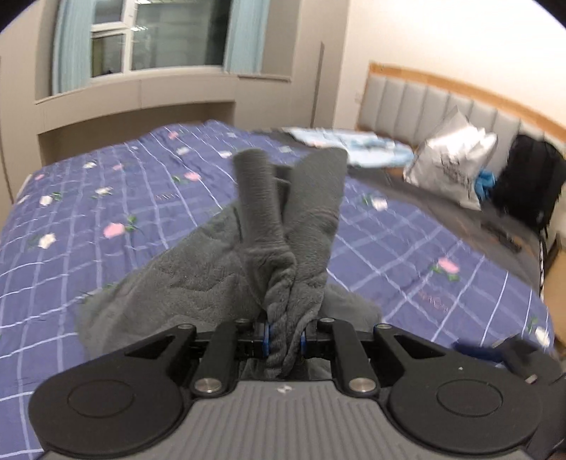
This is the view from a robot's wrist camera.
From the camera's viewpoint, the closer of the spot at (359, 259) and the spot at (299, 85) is the spot at (359, 259).
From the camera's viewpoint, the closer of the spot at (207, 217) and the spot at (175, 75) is the spot at (207, 217).
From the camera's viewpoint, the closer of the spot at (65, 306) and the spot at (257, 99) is the spot at (65, 306).
